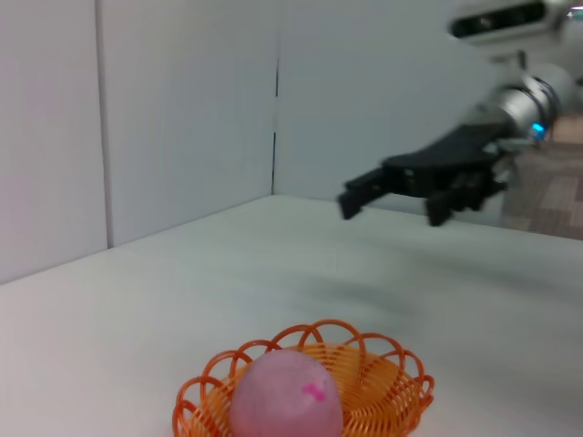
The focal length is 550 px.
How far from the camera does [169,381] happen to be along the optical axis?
38.5 centimetres

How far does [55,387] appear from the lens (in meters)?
0.373

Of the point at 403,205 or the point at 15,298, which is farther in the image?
the point at 403,205

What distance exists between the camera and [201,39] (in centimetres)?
72.8

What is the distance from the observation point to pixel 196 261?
62.1 cm

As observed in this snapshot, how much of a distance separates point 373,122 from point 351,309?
0.433 m

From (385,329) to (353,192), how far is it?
124 millimetres

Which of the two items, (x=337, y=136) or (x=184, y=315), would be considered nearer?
(x=184, y=315)

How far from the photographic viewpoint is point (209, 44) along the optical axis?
74.5 cm

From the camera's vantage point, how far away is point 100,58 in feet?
1.933

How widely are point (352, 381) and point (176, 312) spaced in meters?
0.188

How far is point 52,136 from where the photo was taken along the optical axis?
554 millimetres

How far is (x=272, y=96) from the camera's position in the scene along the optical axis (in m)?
0.907

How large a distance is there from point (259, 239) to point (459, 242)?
10.51 inches

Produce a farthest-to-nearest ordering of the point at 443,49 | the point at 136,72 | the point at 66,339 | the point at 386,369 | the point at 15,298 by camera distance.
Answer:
the point at 443,49 > the point at 136,72 > the point at 15,298 > the point at 66,339 > the point at 386,369

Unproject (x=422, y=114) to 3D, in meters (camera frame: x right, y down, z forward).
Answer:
(0.206, -0.161, 0.838)

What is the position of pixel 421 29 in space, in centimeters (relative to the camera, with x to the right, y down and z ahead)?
(19.6, -27.8, 80.9)

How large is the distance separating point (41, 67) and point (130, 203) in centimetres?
18.9

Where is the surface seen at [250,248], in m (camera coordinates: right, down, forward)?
(-0.043, 0.033, 0.677)

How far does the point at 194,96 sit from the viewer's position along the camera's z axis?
0.734 m

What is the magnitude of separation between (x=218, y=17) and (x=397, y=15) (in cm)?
26.3

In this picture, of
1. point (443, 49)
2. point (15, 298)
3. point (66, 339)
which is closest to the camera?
point (66, 339)

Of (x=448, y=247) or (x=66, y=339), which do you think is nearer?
(x=66, y=339)
